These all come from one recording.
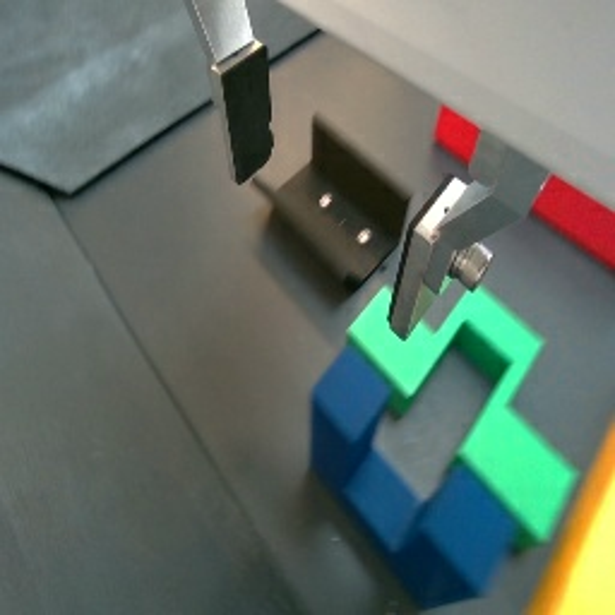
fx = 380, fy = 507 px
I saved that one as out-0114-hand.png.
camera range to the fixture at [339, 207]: 14.9 in
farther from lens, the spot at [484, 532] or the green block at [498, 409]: The green block at [498, 409]
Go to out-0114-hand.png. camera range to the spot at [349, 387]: 7.7 in
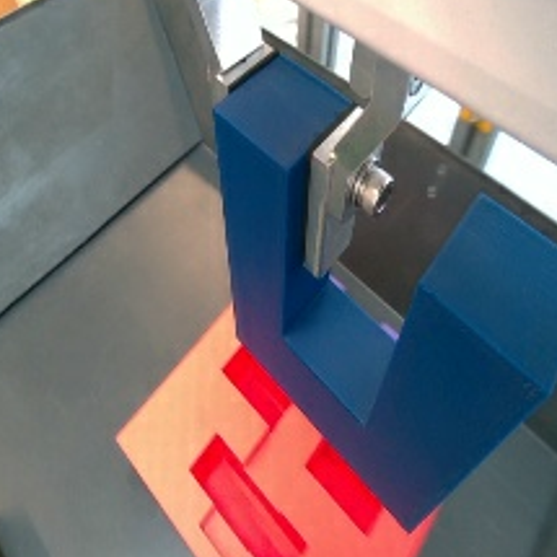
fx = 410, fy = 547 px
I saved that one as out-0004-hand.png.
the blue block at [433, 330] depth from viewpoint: 3.9 in
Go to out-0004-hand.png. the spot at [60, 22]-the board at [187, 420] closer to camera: The board at [187, 420]
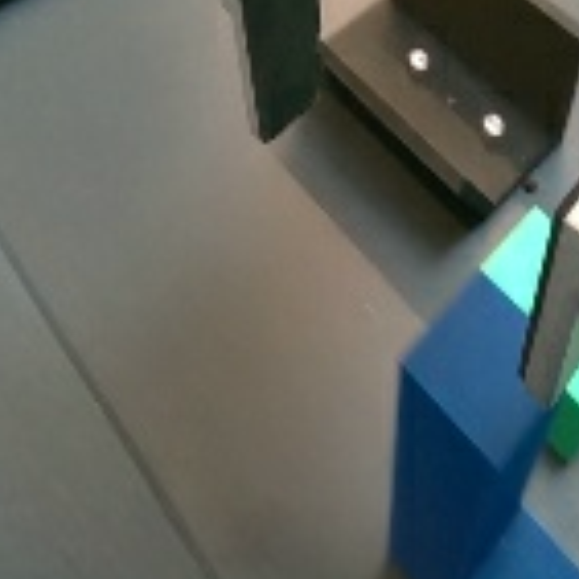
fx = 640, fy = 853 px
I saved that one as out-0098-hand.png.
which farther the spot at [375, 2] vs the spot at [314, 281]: The spot at [375, 2]
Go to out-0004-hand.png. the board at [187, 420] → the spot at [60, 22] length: 16.5 in
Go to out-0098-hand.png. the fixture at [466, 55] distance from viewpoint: 13.2 in
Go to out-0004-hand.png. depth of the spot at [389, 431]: 5.5 in
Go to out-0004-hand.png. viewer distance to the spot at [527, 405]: 3.5 in
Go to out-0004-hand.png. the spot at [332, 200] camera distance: 4.6 in
